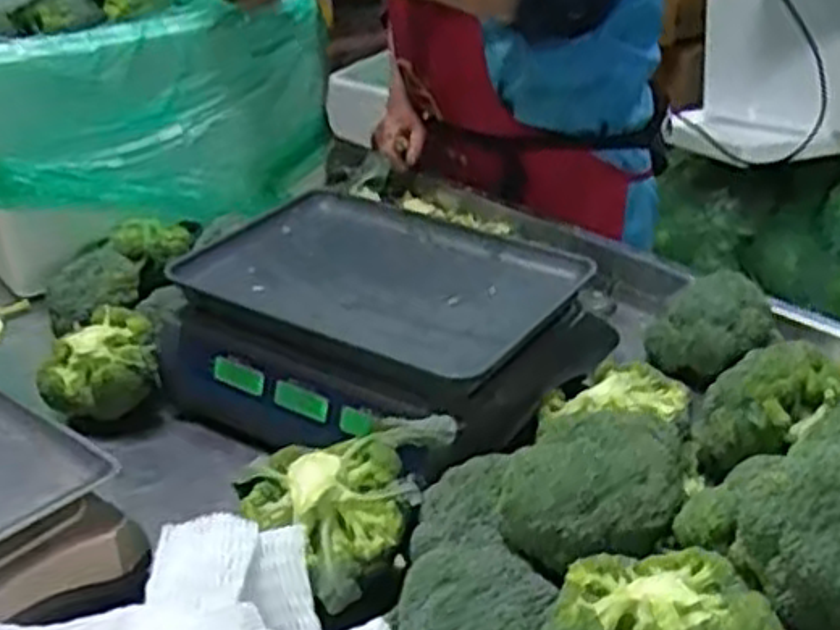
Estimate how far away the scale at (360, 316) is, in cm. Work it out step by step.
Edges: (171, 267), (615, 345)
Actual span ≈ 42.3 cm
Span in pixels = √((615 - 171)² + (345 - 267)²) = 451 px
Focal length ≈ 1020 px
Depth = focal length · actual span / span in pixels = 1020 · 42.3 / 451 = 95.7 cm
